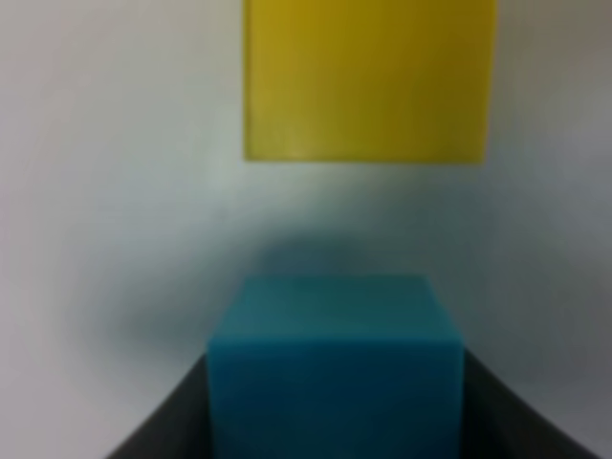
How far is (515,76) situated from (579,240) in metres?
0.044

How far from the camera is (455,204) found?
0.150 meters

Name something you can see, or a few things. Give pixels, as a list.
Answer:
- scattered sky-blue cube (335, 363)
- scattered yellow cube (368, 80)

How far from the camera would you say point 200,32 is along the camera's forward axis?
14.8cm

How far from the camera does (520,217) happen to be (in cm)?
14.9

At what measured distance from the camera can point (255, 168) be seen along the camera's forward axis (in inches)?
6.00

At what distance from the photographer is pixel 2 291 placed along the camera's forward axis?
16.4cm

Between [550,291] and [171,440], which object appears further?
[550,291]

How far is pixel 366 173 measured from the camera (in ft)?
0.495

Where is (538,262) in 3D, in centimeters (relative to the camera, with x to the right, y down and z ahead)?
(5.9, 0.8, 15.0)

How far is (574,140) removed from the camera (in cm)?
14.4

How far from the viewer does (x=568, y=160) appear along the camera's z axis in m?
0.145

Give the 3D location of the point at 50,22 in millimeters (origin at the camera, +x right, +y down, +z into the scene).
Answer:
(-66, -53, 151)

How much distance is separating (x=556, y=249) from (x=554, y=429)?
0.201ft

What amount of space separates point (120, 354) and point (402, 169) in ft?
0.304

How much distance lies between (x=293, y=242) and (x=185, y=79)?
0.165 ft

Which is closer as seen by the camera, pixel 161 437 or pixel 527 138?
pixel 161 437
